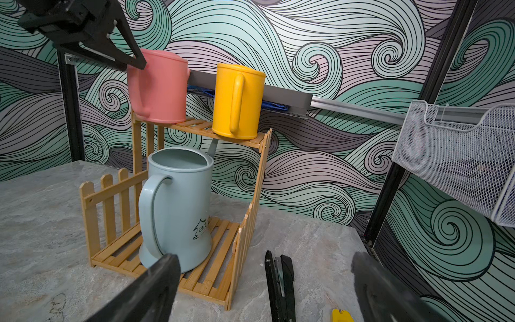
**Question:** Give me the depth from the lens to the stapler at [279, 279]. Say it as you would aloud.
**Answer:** Thirty-eight centimetres

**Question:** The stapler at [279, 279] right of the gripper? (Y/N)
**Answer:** Y

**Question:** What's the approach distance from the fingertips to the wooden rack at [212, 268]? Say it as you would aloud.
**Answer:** Eighteen centimetres

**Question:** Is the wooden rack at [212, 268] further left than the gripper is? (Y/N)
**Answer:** Y

